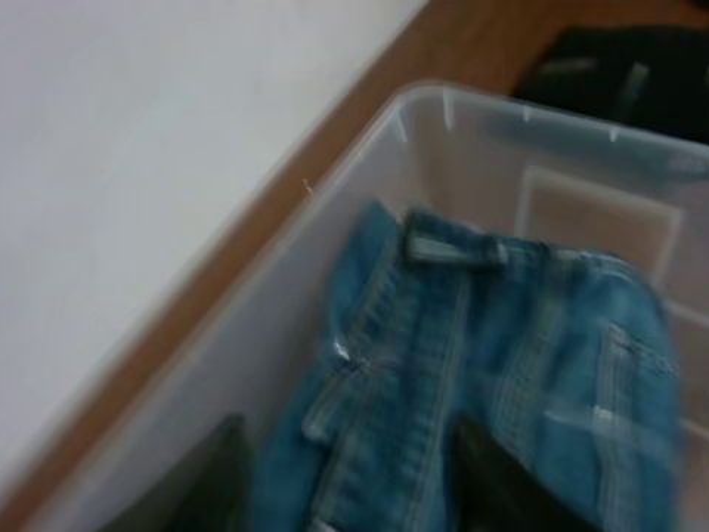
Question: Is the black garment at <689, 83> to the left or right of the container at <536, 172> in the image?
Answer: Right.

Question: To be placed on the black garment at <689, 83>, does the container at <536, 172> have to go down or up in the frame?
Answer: Up.

